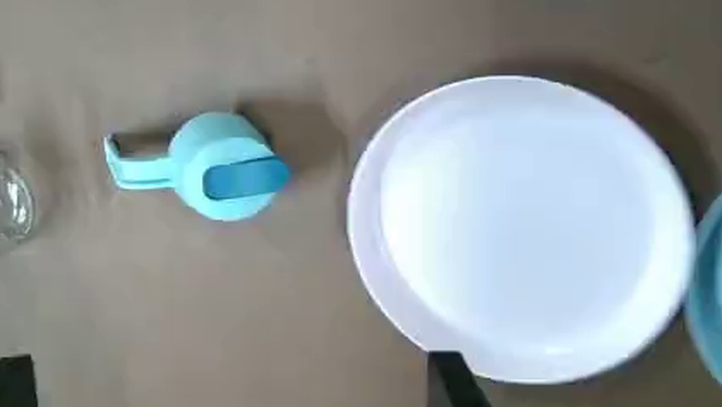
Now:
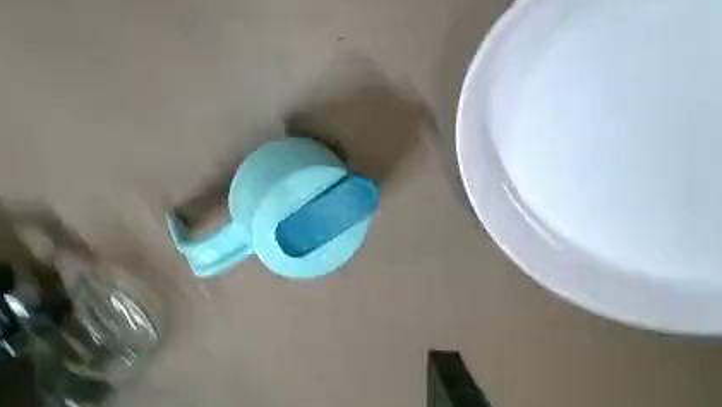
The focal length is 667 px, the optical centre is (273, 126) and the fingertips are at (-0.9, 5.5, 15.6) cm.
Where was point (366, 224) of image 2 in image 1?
[270, 197]
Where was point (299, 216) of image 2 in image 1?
[226, 169]
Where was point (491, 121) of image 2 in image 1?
[384, 169]
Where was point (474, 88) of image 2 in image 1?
[382, 140]
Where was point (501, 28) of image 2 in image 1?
[417, 104]
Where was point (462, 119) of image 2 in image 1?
[365, 159]
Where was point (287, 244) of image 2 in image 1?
[208, 186]
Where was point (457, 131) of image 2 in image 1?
[358, 166]
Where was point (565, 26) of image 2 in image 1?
[456, 121]
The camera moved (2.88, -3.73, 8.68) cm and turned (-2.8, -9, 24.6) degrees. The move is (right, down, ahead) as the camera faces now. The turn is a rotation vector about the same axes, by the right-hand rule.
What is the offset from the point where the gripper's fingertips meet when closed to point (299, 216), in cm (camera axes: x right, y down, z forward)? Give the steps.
In image 1: (226, 169)
Lens distortion: small
Corrected for the turn = (226, 169) rotated by (2.8, 9, -24.6) degrees = (343, 131)
Parallax in y = 131 - 216 = -85 px
Pixels from centre = 131 - 126 = 5 px
Depth = (focal length * move down - pixels from centre * move ahead) / parallax = (667 * (-3.73) - 5 * 8.68) / (-85) = (-2487.91 - 43.4) / (-85) = -2531.31 / (-85) = 29.8 cm
Right of the camera = (x - centre x) * depth / focal length = (299 - 273) * 29.8 / 667 = 1.2 cm
Down from the camera = (y - centre y) * depth / focal length = (216 - 126) * 29.8 / 667 = 4.0 cm
From the fingertips = (right, down, depth) - fingertips = (1.2, 4.0, 29.8) - (-0.9, 5.5, 15.6) = (2.1, -1.5, 14.2) cm
Between the fingers? no
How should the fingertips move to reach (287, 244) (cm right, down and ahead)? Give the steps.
In image 1: (208, 186)
Lens distortion: small
Corrected for the turn = (208, 186) rotated by (2.8, 9, -24.6) degrees = (334, 154)
Parallax in y = 154 - 244 = -90 px
Pixels from centre = 154 - 126 = 28 px
Depth = (focal length * move down - pixels from centre * move ahead) / parallax = (667 * (-3.73) - 28 * 8.68) / (-90) = (-2487.91 - 243.04) / (-90) = -2730.95 / (-90) = 30.3 cm
Right of the camera = (x - centre x) * depth / focal length = (287 - 273) * 30.3 / 667 = 0.6 cm
Down from the camera = (y - centre y) * depth / focal length = (244 - 126) * 30.3 / 667 = 5.4 cm
From the fingertips = (right, down, depth) - fingertips = (0.6, 5.4, 30.3) - (-0.9, 5.5, 15.6) = (1.5, -0.1, 14.7) cm
Between the fingers? no
